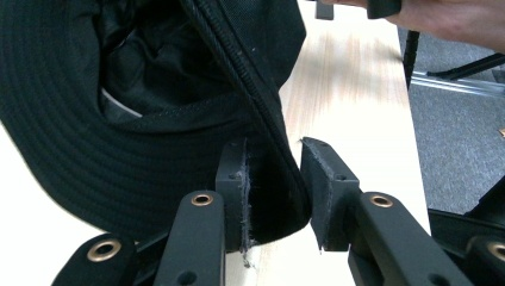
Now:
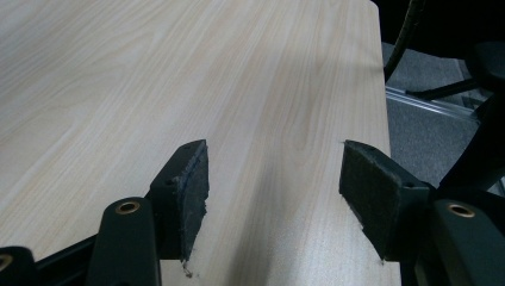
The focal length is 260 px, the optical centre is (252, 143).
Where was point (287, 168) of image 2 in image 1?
out of view
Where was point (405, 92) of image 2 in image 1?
[426, 74]
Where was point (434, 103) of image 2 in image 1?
[460, 82]
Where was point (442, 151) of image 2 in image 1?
[474, 136]
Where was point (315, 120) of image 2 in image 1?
hidden
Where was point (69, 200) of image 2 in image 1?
out of view
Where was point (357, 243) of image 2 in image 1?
out of view
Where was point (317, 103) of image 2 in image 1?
hidden
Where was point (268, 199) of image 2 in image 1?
out of view
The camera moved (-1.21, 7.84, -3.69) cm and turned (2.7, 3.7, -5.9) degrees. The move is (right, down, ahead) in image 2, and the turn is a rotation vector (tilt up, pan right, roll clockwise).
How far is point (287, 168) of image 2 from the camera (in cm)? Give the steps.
In image 1: out of view, so can't triangulate
Estimated depth ≈ 18.2 cm
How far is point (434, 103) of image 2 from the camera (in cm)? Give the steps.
In image 1: (460, 82)
Lens distortion: small
Corrected for the turn = (460, 82) rotated by (-2.7, -3.7, 5.9) degrees = (437, 117)
Disparity in y = 117 − 103 = 14 px
Pixels from centre = 117 − 143 = -26 px
Depth = (focal length × move down − pixels from centre × move ahead) / disparity = (260 × 7.84 − (-26) × (-3.69)) / 14 = (2038.4 − 95.94) / 14 = 1942.46 / 14 = 138.7 cm
